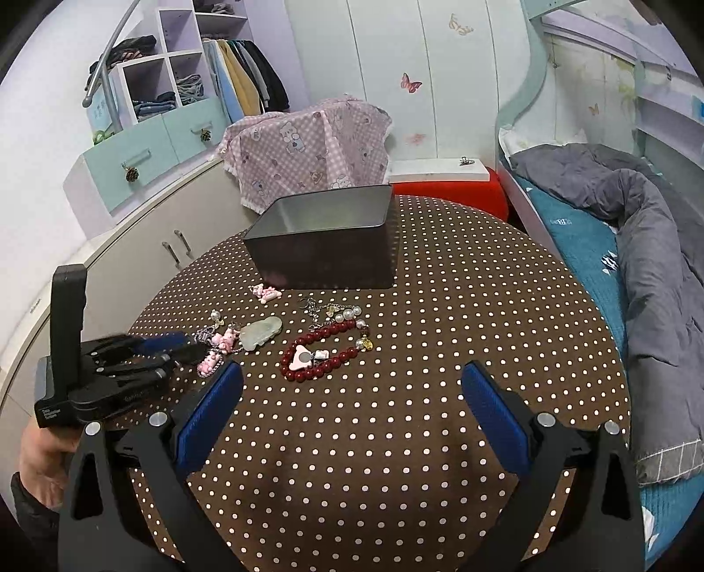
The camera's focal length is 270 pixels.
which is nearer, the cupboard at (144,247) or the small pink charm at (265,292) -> small pink charm
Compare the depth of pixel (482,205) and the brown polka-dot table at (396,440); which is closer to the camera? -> brown polka-dot table at (396,440)
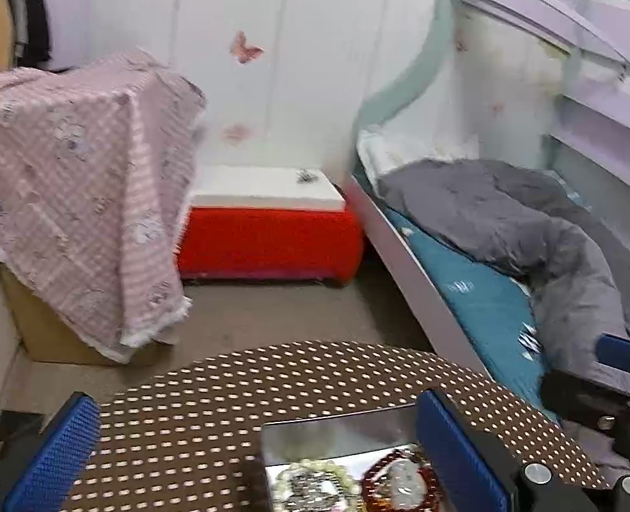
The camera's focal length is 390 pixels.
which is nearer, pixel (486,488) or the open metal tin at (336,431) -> pixel (486,488)
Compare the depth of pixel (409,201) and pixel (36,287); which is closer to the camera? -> pixel (36,287)
